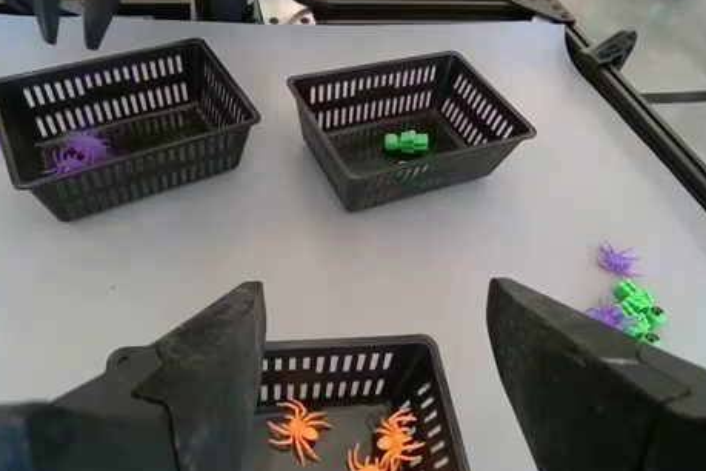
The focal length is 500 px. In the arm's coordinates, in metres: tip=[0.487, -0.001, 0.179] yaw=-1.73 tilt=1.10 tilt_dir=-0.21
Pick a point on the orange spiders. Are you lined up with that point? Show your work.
Orange spiders: pixel (296, 428)
Where the gripper would land, going straight down: below the picture
Offset right in the picture ~ -0.011 m
Offset up in the picture ~ 0.036 m
Picture right, in the arm's axes = (cos(yaw), sin(yaw)) = (cos(-1.73), sin(-1.73)) = (-0.159, -0.987)
Picture up, in the arm's axes = (-sin(yaw), cos(yaw)) = (0.987, -0.159)
Move = offset right * picture right + offset up * picture up = -0.011 * (-0.159, -0.987) + 0.036 * (0.987, -0.159) = (0.037, 0.005) m
New position = tip + move = (0.487, -0.001) + (0.037, 0.005) = (0.524, 0.004) m
Length of the move = sqrt(0.037**2 + 0.005**2) = 0.037 m
Lined up (within 0.02 m)? 0.037 >= 0.02, so no
